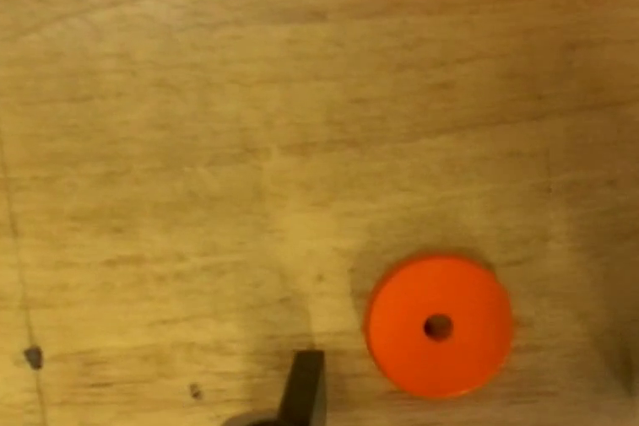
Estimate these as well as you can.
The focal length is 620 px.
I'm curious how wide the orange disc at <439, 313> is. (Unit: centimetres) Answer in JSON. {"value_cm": 3.6}
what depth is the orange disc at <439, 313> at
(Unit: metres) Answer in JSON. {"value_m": 0.151}
